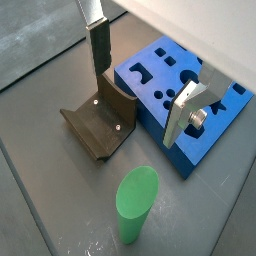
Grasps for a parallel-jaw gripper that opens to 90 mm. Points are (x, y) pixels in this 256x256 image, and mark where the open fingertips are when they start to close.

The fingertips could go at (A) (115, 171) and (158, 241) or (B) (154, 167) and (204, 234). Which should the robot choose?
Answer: A

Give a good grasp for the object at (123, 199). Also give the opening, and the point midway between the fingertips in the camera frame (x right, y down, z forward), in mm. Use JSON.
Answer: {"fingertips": [[120, 177], [152, 232]], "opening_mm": 51, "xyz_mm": [11, 58, 160]}

